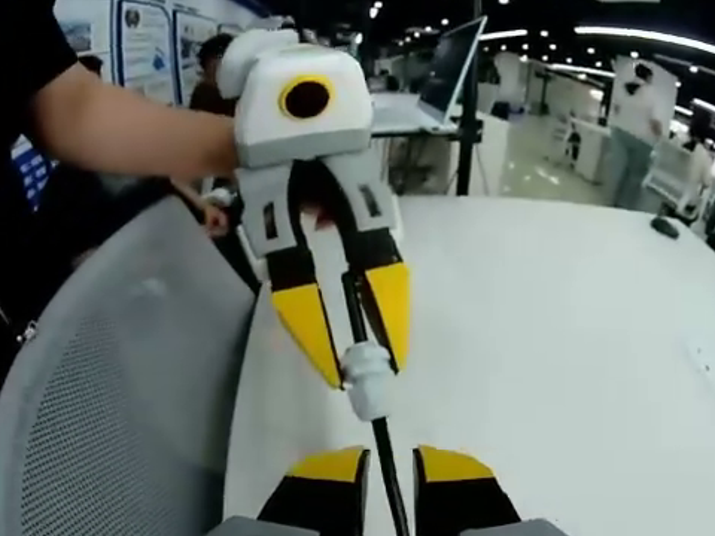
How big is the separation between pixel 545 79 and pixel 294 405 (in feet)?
19.984

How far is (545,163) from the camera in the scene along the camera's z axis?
3808 mm

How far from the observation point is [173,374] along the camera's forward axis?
8.97 inches

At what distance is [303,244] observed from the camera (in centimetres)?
15.2

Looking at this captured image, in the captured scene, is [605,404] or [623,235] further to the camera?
[623,235]

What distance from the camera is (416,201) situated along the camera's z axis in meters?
0.601

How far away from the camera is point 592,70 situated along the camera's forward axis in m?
3.616

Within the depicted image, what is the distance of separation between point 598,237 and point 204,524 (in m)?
0.739

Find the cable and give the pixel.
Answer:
[392,496]

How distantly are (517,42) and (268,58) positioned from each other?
595.0 centimetres

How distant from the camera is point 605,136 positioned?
9.127 feet

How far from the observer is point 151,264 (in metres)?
0.250

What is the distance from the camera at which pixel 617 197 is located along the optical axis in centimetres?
248.3

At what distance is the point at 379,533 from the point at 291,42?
12.74 inches

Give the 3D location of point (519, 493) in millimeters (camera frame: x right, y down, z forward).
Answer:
(122, 170, 171)

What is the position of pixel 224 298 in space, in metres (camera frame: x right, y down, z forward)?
(-0.151, 0.032, 0.333)

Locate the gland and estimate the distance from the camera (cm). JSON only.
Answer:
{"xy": [365, 372], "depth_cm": 11.9}

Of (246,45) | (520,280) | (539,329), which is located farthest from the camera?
(520,280)

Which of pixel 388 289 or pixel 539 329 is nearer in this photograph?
pixel 388 289
